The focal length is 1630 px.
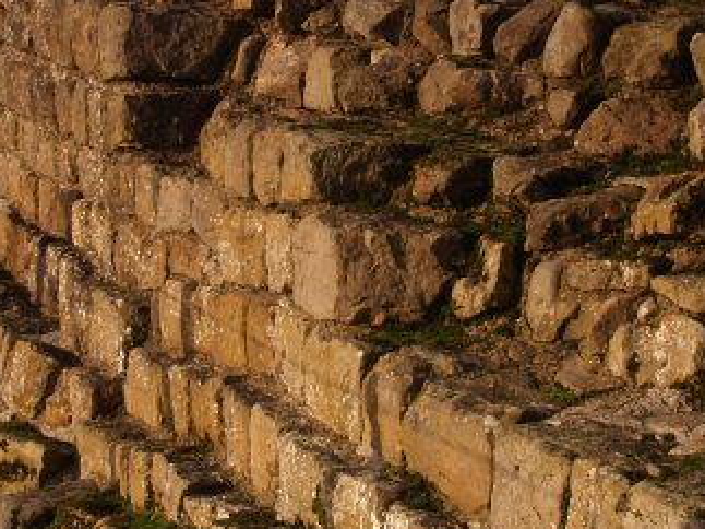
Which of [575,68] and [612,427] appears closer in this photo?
[612,427]

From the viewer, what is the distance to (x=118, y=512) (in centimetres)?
738

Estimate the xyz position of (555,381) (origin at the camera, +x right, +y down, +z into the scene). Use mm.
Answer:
(682, 391, 5520)

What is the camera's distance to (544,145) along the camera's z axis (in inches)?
263

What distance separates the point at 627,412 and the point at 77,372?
3.84 m

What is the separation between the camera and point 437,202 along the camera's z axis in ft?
21.2

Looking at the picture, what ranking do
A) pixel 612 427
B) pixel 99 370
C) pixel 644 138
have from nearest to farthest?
pixel 612 427
pixel 644 138
pixel 99 370

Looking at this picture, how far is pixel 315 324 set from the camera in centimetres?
648

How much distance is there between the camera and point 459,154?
21.6ft

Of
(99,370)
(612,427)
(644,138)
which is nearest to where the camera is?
(612,427)

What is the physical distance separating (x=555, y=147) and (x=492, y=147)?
258 mm

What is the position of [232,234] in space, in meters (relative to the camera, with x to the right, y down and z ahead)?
(-0.54, -0.13, 7.29)

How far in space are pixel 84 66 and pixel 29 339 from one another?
5.09 feet

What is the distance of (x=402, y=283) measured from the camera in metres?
6.25

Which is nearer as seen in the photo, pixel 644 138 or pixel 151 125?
pixel 644 138

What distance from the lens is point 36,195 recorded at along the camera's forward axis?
9.84 metres

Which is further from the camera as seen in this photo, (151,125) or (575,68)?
(151,125)

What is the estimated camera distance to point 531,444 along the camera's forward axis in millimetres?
4965

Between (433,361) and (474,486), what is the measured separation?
656 millimetres

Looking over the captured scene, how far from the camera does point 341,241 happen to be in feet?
20.7

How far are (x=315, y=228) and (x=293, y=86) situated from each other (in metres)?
1.51

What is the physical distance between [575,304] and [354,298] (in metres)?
0.95

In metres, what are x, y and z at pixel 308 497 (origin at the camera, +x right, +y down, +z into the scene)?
(-0.17, 0.88, 6.19)
